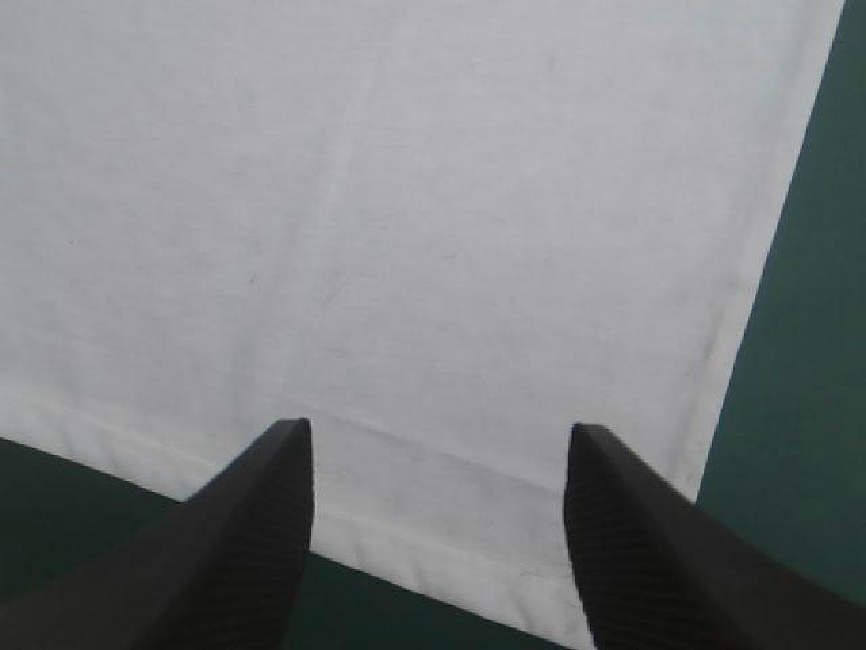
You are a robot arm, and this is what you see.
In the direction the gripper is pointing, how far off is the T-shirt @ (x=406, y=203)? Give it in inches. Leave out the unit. 6.2
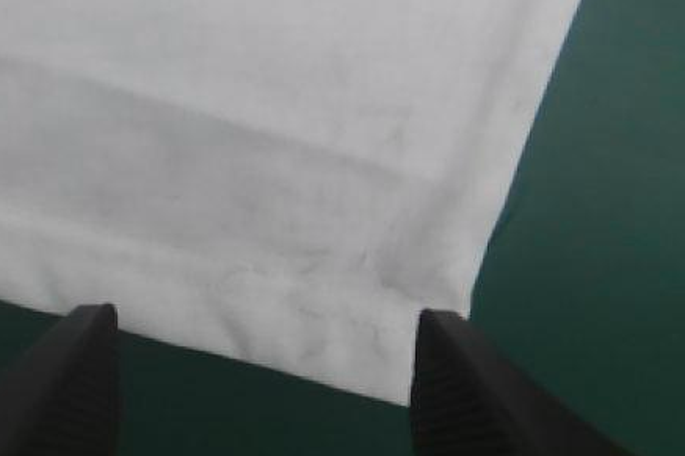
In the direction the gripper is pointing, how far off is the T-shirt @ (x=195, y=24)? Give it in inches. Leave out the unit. 2.2
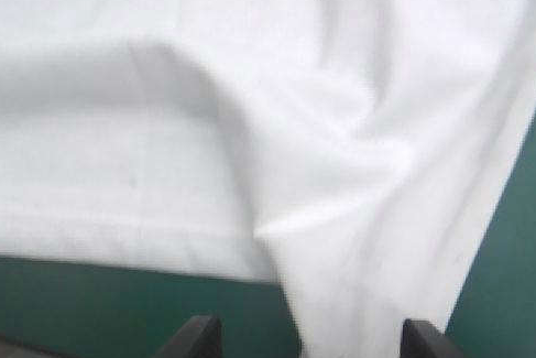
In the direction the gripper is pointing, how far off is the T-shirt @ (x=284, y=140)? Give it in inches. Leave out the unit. 4.1
